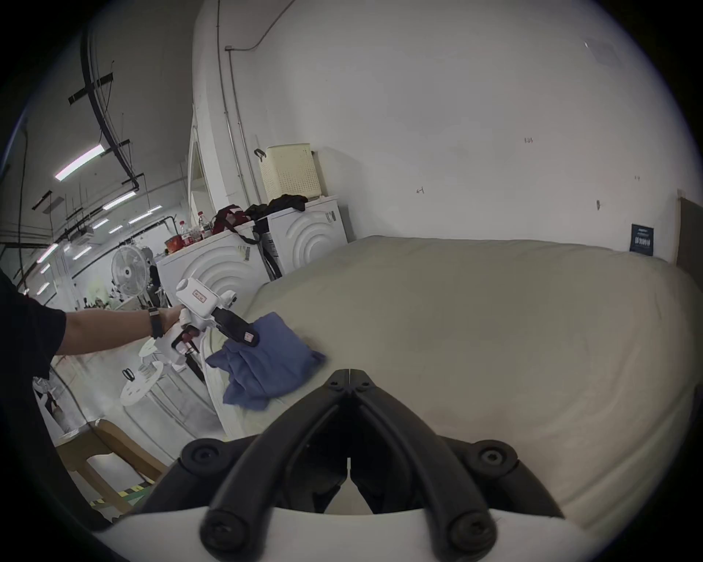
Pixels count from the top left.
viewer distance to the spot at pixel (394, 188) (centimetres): 120
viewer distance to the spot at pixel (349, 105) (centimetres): 109
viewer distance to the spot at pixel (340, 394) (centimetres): 8
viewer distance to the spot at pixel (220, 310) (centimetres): 41
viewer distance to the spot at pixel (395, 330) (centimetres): 45
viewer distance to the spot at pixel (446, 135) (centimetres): 83
